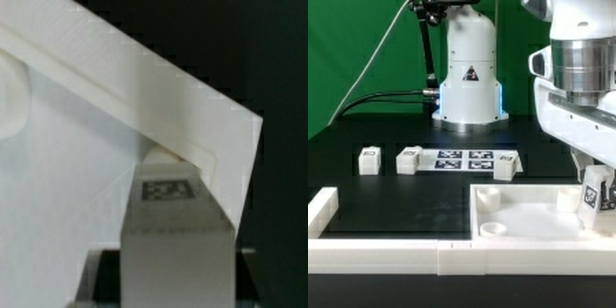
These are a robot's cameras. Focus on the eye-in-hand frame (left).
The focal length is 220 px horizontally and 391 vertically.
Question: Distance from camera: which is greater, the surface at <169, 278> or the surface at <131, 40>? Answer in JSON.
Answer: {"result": "surface at <131, 40>"}

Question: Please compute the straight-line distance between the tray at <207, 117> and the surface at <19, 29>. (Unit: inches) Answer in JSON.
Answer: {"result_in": 4.3}

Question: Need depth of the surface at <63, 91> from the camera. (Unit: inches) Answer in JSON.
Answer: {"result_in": 5.9}

